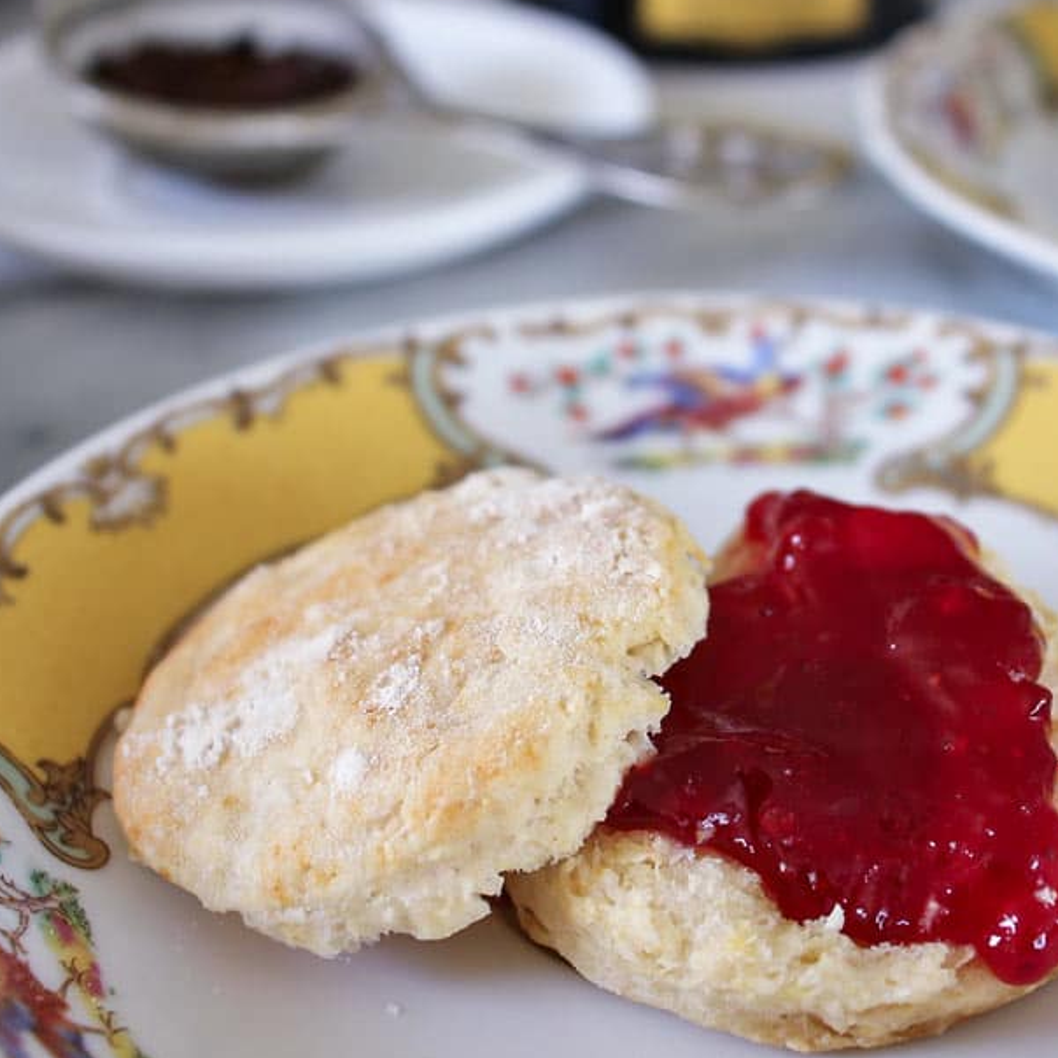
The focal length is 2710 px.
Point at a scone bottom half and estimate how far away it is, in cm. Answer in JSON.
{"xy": [853, 948], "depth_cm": 26.8}
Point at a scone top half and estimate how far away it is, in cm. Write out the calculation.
Pixel: (412, 708)
Opposite edges: (148, 864), (694, 545)
Size in the image = sqrt((694 - 148)**2 + (864 - 545)**2) = 632 px
True size ~ 6.5 cm
Depth = focal length * true size / size in the image = 2710 * 6.5 / 632 = 27.9 cm
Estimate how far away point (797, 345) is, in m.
0.351
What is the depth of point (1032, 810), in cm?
27.3
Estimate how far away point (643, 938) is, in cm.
26.8
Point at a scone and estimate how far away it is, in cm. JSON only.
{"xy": [815, 960], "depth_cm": 26.8}
